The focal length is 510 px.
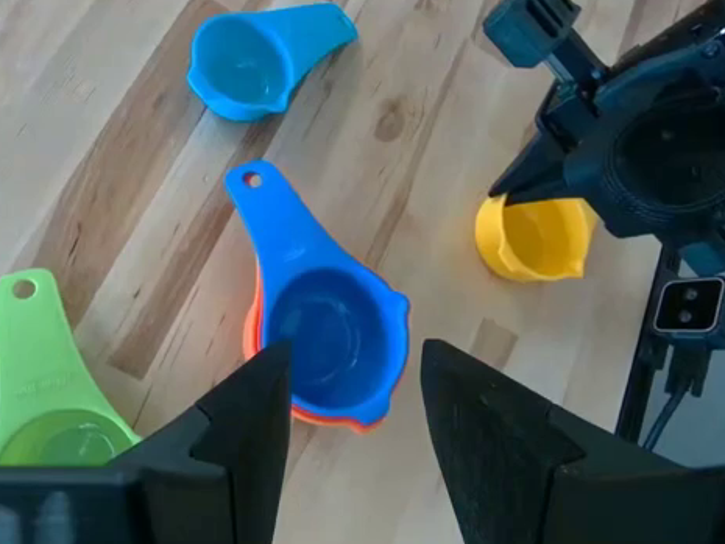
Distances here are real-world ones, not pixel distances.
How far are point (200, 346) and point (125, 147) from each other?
12.4 cm

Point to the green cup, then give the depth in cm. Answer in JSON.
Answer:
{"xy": [50, 421], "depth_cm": 22.3}

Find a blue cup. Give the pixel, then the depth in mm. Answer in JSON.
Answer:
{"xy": [329, 326], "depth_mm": 281}

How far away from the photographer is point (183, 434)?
63 millimetres

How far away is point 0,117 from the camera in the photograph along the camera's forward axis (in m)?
0.259

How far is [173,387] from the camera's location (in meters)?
0.272

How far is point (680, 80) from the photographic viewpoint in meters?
0.239

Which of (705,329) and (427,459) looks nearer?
(427,459)

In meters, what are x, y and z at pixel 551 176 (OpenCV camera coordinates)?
(0.109, -0.055, 0.304)

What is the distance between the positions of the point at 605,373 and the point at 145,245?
0.336 meters

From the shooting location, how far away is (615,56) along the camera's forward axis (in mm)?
453

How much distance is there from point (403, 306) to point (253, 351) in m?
0.080

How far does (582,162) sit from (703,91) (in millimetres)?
61

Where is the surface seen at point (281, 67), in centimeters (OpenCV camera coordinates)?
(-5.0, -12.5, 30.6)

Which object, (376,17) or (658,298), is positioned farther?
(658,298)

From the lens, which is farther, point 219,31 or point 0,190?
point 219,31

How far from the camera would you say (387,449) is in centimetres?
31.4

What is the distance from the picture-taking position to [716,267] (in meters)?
0.282

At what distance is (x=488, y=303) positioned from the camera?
36.1cm
